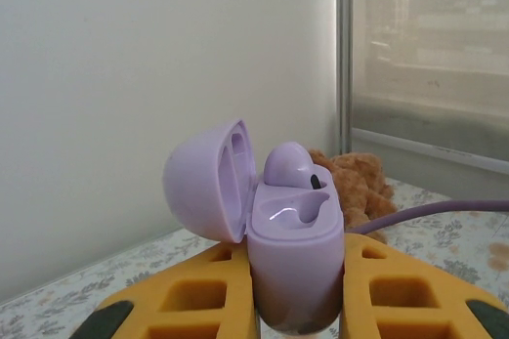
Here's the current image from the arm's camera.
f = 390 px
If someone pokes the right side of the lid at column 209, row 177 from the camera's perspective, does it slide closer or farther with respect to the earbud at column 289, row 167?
farther
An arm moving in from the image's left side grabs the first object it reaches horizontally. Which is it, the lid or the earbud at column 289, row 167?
the lid
